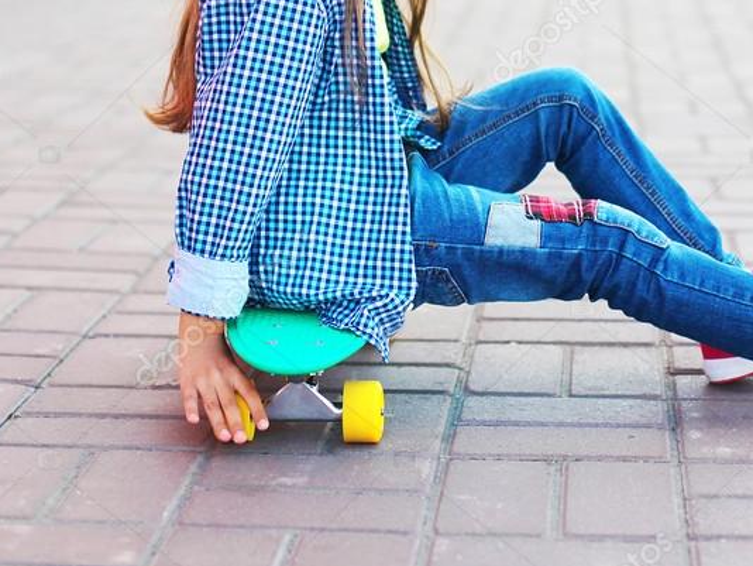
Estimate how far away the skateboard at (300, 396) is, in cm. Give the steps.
Endpoints: (227, 345), (384, 393)
Actual span ≈ 24.2 cm
Span in the image = √((384 - 227)² + (393 - 345)²) = 164 px
Focal length ≈ 1490 px
Distance from the camera = focal length × actual span / span in the image = 1490 × 24.2 / 164 = 219.9 cm
